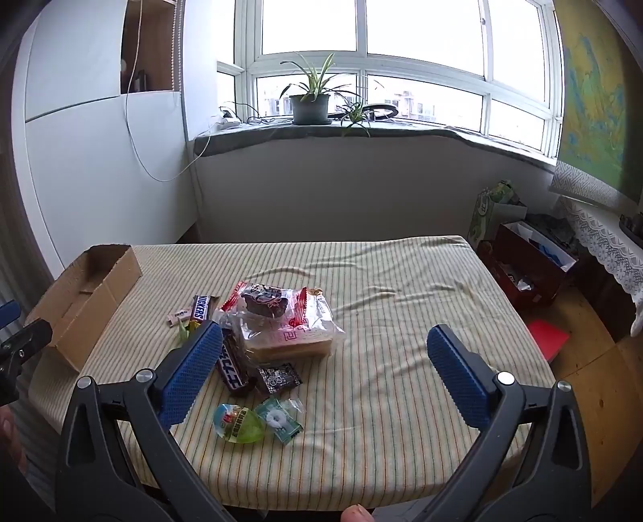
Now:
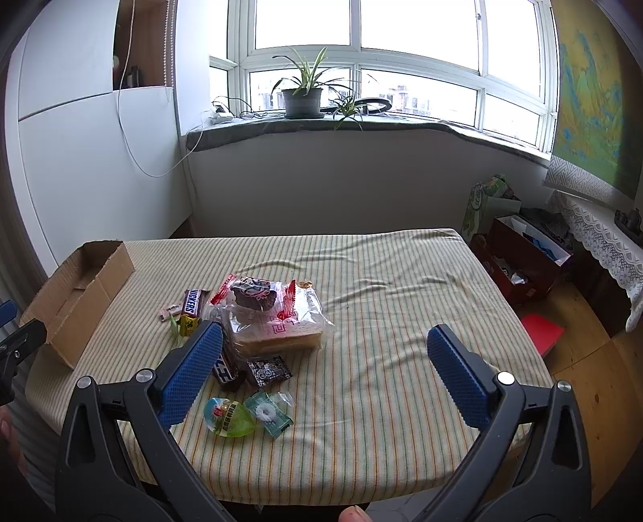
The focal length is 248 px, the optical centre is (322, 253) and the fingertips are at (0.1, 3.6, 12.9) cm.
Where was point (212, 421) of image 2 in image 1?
[222, 427]
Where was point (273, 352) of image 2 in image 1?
[284, 359]
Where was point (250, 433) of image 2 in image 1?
[259, 439]
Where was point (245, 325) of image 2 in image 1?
[256, 332]
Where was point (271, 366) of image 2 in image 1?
[281, 373]
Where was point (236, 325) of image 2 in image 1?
[247, 331]
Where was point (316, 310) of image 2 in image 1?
[326, 318]
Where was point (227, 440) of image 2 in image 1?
[236, 446]
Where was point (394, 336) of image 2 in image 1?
[404, 343]
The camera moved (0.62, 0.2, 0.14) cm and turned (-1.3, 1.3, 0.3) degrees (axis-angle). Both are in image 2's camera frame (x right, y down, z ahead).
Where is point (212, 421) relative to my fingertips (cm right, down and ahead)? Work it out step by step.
Match in image 1: (222, 427)
Lens distortion: too large to triangulate
Depth by eye ~ 17.6 cm
Right of the camera ~ -10.3 cm
Down from the camera ~ 15.7 cm
From the fingertips = (right, down, depth) - fingertips = (-10.3, 15.7, 17.6) - (0.1, 3.6, 12.9) = (-10.4, 12.1, 4.7) cm
Between the fingers? no
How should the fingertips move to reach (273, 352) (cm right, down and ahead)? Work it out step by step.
Match in image 1: (284, 359)
Lens distortion: small
Without the rotation = (284, 359) rotated by (1.3, -1.3, -0.3) degrees = (279, 353)
Disparity in x = 279 - 273 = 6 px, too small to triangulate
Depth by eye ~ 24.7 cm
Right of the camera ~ -5.2 cm
Down from the camera ~ 10.6 cm
From the fingertips = (right, down, depth) - fingertips = (-5.2, 10.6, 24.7) - (0.1, 3.6, 12.9) = (-5.3, 7.0, 11.8) cm
Between the fingers? no
